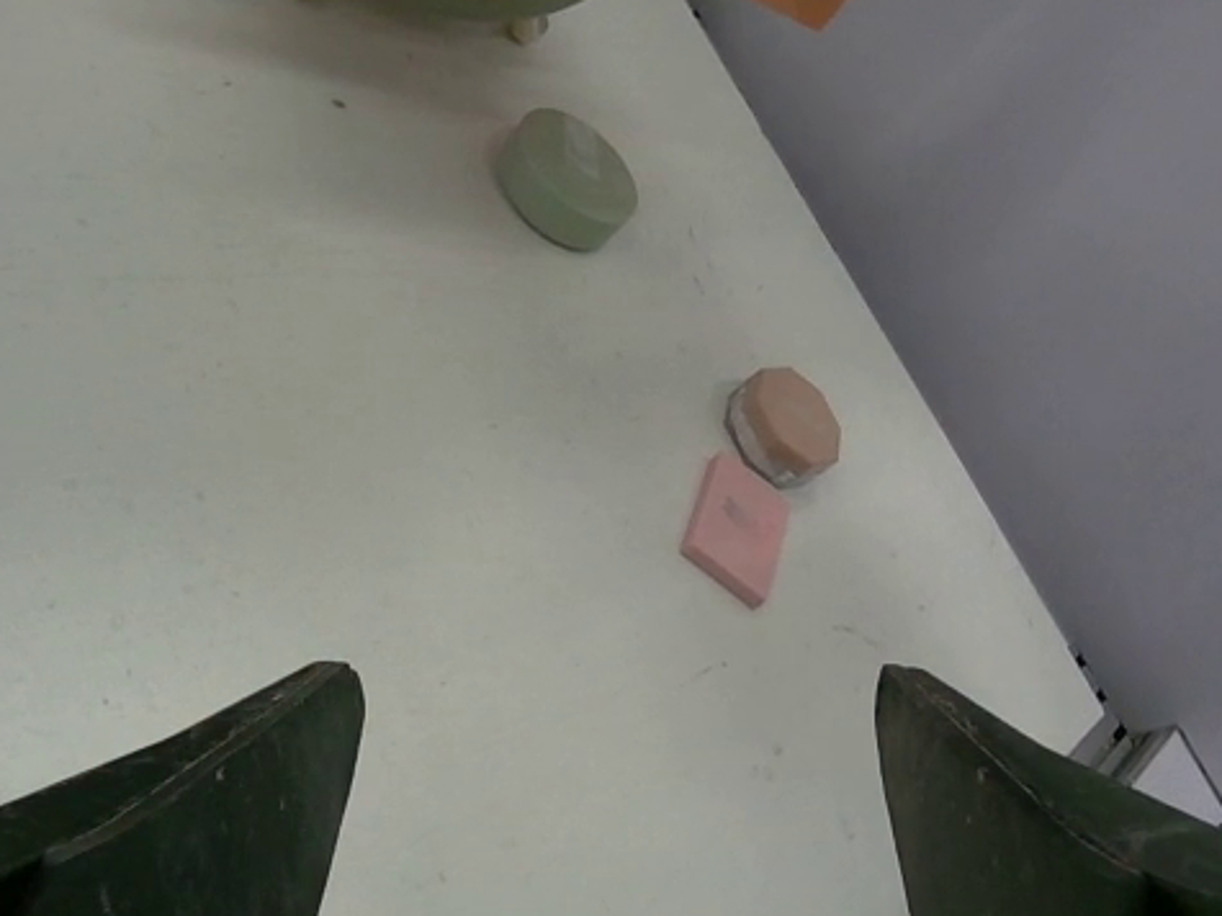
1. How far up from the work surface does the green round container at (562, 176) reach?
3.0 centimetres
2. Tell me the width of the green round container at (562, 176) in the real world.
7.3 centimetres
